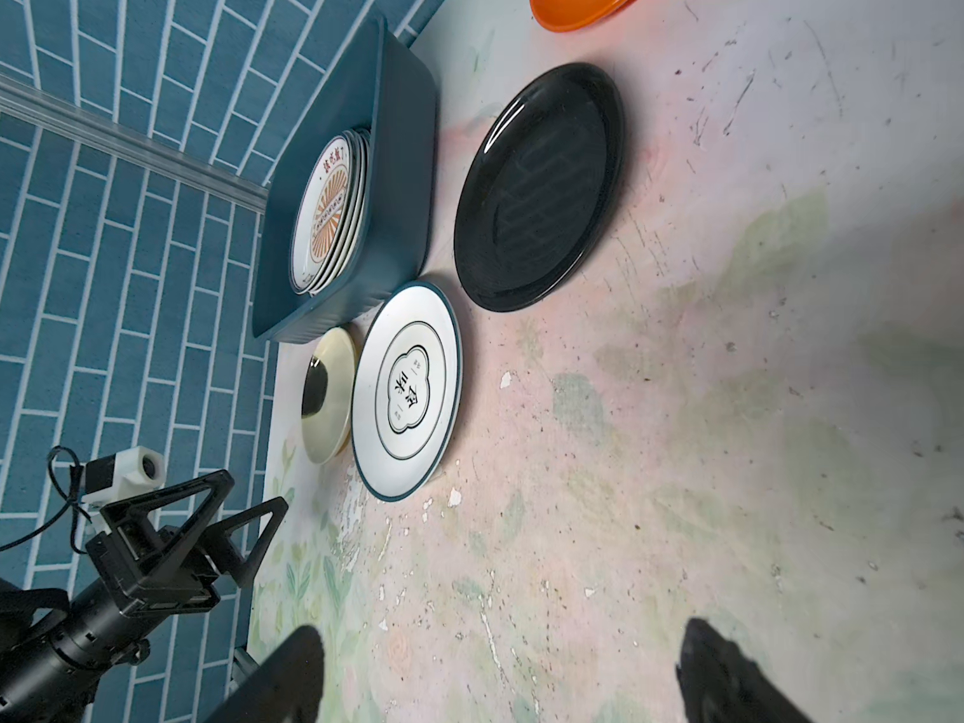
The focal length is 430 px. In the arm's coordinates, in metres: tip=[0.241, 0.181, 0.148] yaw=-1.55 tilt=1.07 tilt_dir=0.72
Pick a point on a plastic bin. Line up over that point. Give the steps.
Plastic bin: pixel (379, 91)
Where the gripper would land: (736, 586)
Gap right in the image ≈ -0.194 m
Gap up in the image ≈ 0.350 m
Image right, in the arm's axes = (cos(yaw), sin(yaw)) = (cos(-1.55), sin(-1.55)) = (0.021, -1.000)
Image up, in the arm's axes = (-sin(yaw), cos(yaw)) = (1.000, 0.021)
Move = gap right · image right + gap up · image up = -0.194 · (0.021, -1.000) + 0.350 · (1.000, 0.021) = (0.346, 0.201) m
Target = tip + move = (0.241, 0.181) + (0.346, 0.201) = (0.587, 0.382) m
Length of the move = √(0.346² + 0.201²) = 0.400 m
Lined up to begin with (within 0.02 m)? 0.400 ≥ 0.02, so no
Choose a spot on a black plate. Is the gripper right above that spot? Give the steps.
Black plate: pixel (541, 186)
Where the gripper would land: (736, 586)
Gap right in the image ≈ -0.086 m
Gap up in the image ≈ 0.234 m
Image right, in the arm's axes = (cos(yaw), sin(yaw)) = (cos(-1.55), sin(-1.55)) = (0.021, -1.000)
Image up, in the arm's axes = (-sin(yaw), cos(yaw)) = (1.000, 0.021)
Move = gap right · image right + gap up · image up = -0.086 · (0.021, -1.000) + 0.234 · (1.000, 0.021) = (0.232, 0.091) m
Target = tip + move = (0.241, 0.181) + (0.232, 0.091) = (0.473, 0.272) m
Length of the move = √(0.232² + 0.091²) = 0.249 m
Lined up (within 0.02 m)? 0.249 ≥ 0.02, so no
